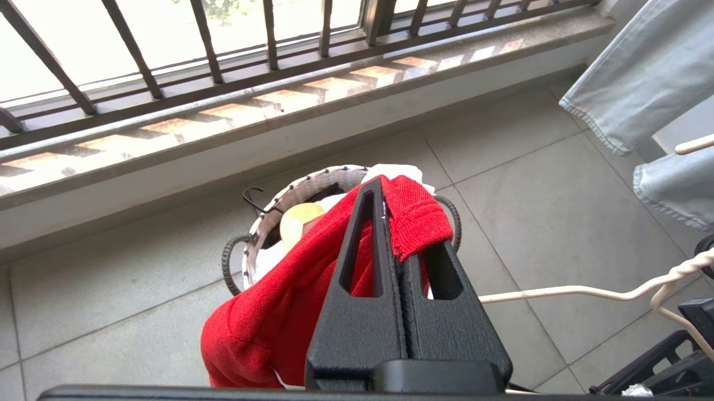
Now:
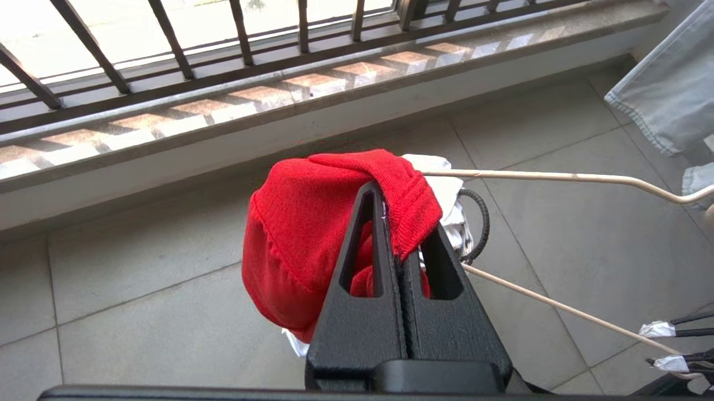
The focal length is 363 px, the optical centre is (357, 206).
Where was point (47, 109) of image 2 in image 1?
[7, 133]
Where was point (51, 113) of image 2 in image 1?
[11, 137]
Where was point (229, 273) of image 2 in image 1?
[206, 293]
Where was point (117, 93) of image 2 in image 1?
[83, 115]
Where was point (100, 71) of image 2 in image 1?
[65, 93]
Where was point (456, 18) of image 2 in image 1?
[420, 33]
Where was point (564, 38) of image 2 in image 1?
[523, 50]
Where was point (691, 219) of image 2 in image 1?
[651, 215]
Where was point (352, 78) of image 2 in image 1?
[323, 93]
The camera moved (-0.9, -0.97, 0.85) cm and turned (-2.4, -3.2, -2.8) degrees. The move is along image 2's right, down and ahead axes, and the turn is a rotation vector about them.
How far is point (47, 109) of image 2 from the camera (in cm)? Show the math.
Match in image 1: (7, 133)
Lens distortion: small
Corrected for the turn = (7, 133) rotated by (2.4, 3.2, 2.8) degrees = (45, 105)
Parallax in y = 105 - 109 = -4 px, too small to triangulate
Depth ≈ 74.9 cm
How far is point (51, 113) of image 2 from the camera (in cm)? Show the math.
Match in image 1: (11, 137)
Lens distortion: small
Corrected for the turn = (11, 137) rotated by (2.4, 3.2, 2.8) degrees = (49, 109)
Parallax in y = 109 - 113 = -4 px, too small to triangulate
Depth ≈ 74.7 cm
